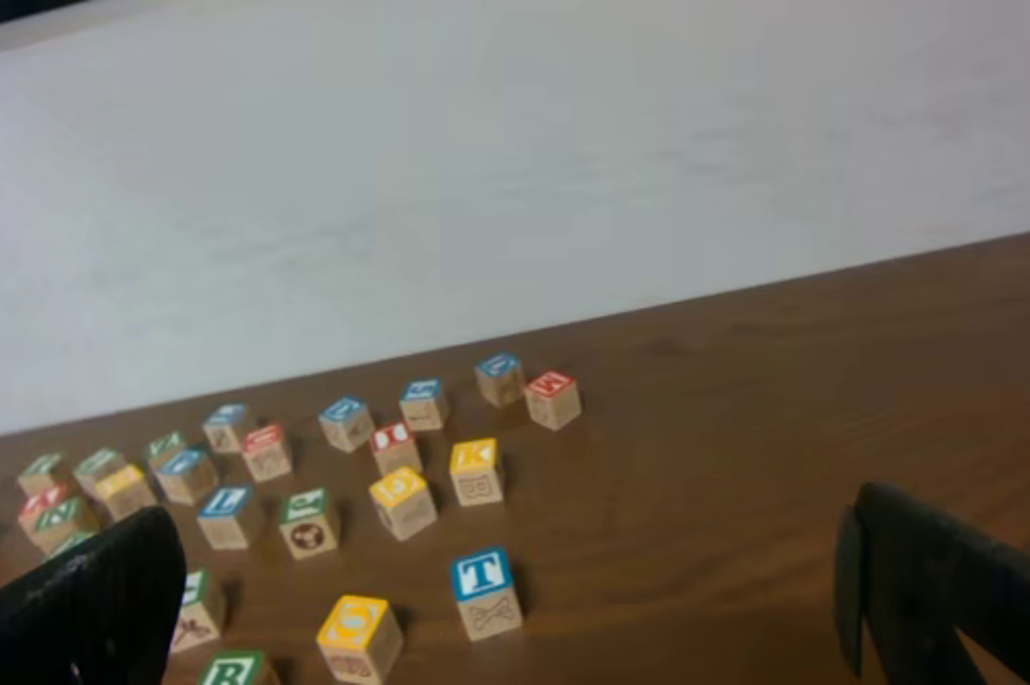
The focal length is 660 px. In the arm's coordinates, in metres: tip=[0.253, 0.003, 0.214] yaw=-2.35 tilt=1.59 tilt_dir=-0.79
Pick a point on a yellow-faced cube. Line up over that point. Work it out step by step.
Yellow-faced cube: pixel (398, 493)
Where the gripper would land: below the image
Gap right in the image ≈ -0.109 m
Gap up in the image ≈ 0.269 m
Image right, in the arm's axes = (cos(yaw), sin(yaw)) = (cos(-2.35), sin(-2.35)) = (-0.703, -0.711)
Image up, in the arm's axes = (-sin(yaw), cos(yaw)) = (0.711, -0.703)
Move = gap right × image right + gap up × image up = -0.109 × (-0.703, -0.711) + 0.269 × (0.711, -0.703) = (0.268, -0.112) m
Target = tip + move = (0.253, 0.003) + (0.268, -0.112) = (0.521, -0.109) m
Distance to move = √(0.268² + (-0.112)²) = 0.290 m
Lined up before moving (within 0.02 m)? 0.290 ≥ 0.02, so no
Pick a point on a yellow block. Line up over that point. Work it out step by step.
Yellow block: pixel (357, 613)
Where the gripper would land: below the image
Gap right in the image ≈ -0.118 m
Gap up in the image ≈ 0.180 m
Image right, in the arm's axes = (cos(yaw), sin(yaw)) = (cos(-2.35), sin(-2.35)) = (-0.703, -0.711)
Image up, in the arm's axes = (-sin(yaw), cos(yaw)) = (0.711, -0.703)
Move = gap right × image right + gap up × image up = -0.118 × (-0.703, -0.711) + 0.180 × (0.711, -0.703) = (0.211, -0.043) m
Target = tip + move = (0.253, 0.003) + (0.211, -0.043) = (0.464, -0.040) m
Distance to move = √(0.211² + (-0.043)²) = 0.215 m
Lined up before moving (within 0.02 m)? 0.215 ≥ 0.02, so no
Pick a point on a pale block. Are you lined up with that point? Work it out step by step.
Pale block: pixel (552, 394)
Where the gripper would land: below the image
Gap right in the image ≈ -0.001 m
Gap up in the image ≈ 0.353 m
Image right, in the arm's axes = (cos(yaw), sin(yaw)) = (cos(-2.35), sin(-2.35)) = (-0.703, -0.711)
Image up, in the arm's axes = (-sin(yaw), cos(yaw)) = (0.711, -0.703)
Move = gap right × image right + gap up × image up = -0.001 × (-0.703, -0.711) + 0.353 × (0.711, -0.703) = (0.252, -0.247) m
Target = tip + move = (0.253, 0.003) + (0.252, -0.247) = (0.505, -0.244) m
Distance to move = √(0.252² + (-0.247)²) = 0.353 m
Lined up (within 0.02 m)? 0.353 ≥ 0.02, so no
